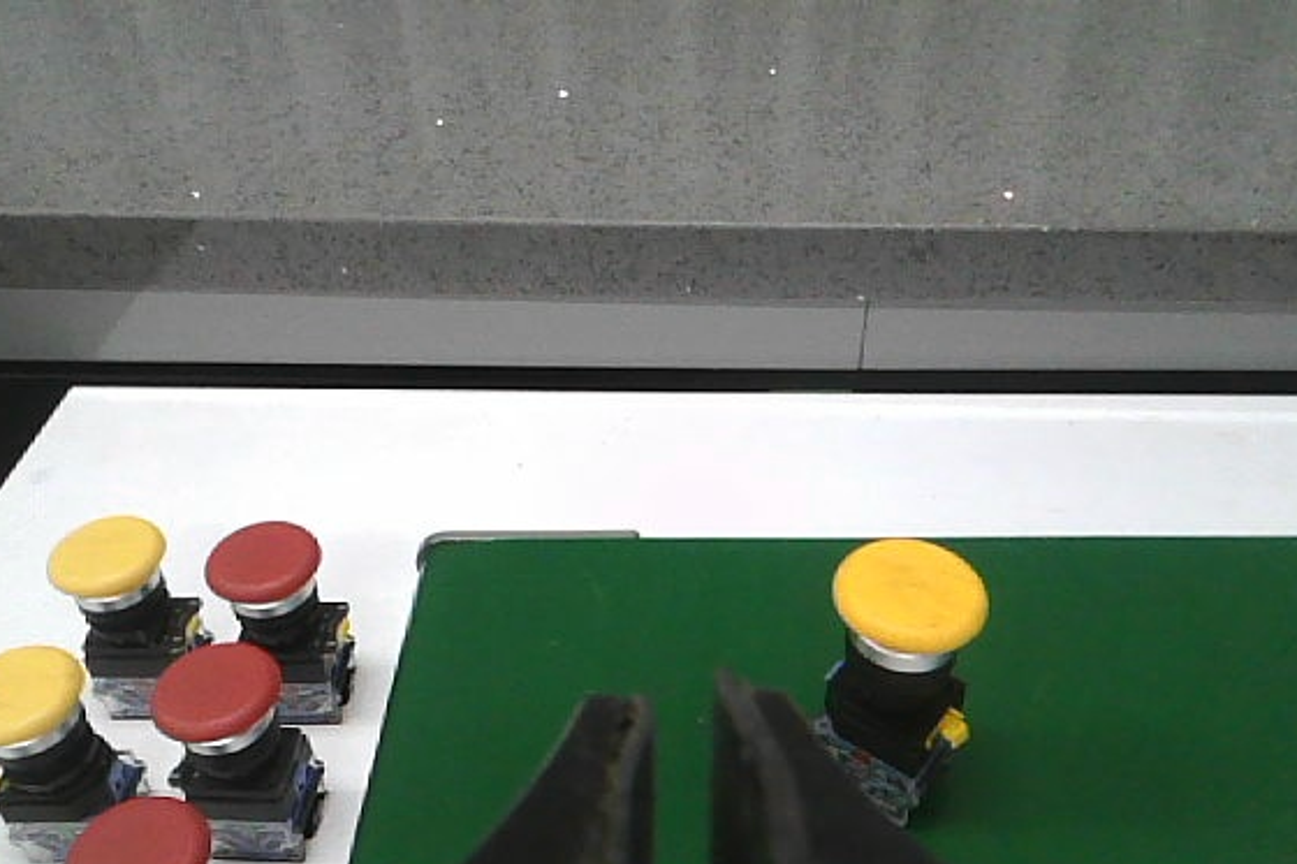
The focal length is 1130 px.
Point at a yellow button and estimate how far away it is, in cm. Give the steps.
Pixel: (911, 596)
Endpoints: (834, 596), (985, 596)
Apparent span = 985 - 834 = 151 px
Physical span ≈ 3.7 cm
Depth = focal length · physical span / apparent span = 1130 · 3.7 / 151 = 27.7 cm
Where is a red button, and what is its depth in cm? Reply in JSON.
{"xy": [137, 858], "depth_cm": 30.7}
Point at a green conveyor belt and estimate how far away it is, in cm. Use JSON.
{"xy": [1189, 758], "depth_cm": 33.4}
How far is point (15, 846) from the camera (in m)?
0.39
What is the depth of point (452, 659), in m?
0.37
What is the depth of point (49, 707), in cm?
34.5
